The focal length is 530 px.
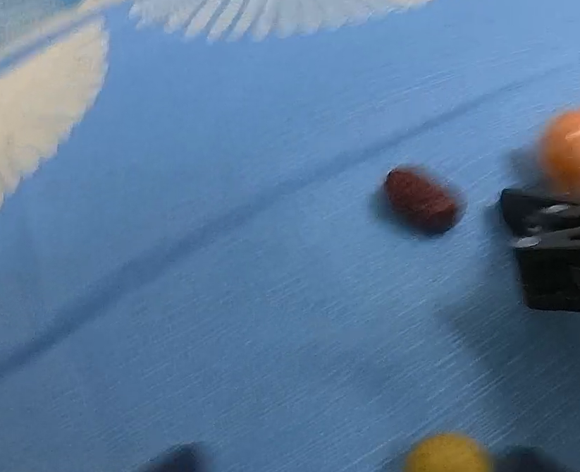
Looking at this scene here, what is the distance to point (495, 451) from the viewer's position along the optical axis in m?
0.137

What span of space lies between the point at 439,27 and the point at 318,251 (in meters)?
0.179

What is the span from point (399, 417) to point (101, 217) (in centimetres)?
16.5

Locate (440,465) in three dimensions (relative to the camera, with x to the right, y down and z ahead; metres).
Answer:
(0.039, 0.060, 0.125)

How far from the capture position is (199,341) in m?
0.185

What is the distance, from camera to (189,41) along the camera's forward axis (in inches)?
12.97

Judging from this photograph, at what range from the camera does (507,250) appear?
0.600 feet

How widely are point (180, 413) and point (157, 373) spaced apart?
0.019 m

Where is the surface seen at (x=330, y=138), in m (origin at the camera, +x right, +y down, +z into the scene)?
(0.018, -0.045, 0.240)

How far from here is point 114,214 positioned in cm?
23.8

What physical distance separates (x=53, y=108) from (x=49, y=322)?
17.0 cm

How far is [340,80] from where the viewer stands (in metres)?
0.270

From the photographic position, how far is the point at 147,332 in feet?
0.632

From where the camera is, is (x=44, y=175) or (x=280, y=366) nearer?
(x=280, y=366)

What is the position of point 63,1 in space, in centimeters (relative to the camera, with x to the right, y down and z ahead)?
(-17.9, -18.7, 35.4)

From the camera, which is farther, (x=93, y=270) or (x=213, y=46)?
(x=213, y=46)

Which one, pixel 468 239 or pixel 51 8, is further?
pixel 51 8

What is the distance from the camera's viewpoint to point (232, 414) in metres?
0.164

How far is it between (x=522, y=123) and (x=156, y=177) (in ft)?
0.571

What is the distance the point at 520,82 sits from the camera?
24.6 centimetres

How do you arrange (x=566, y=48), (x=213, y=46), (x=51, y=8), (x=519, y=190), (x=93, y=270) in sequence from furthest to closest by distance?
(x=51, y=8) > (x=213, y=46) > (x=566, y=48) > (x=93, y=270) > (x=519, y=190)

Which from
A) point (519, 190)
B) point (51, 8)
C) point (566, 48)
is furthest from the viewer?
point (51, 8)
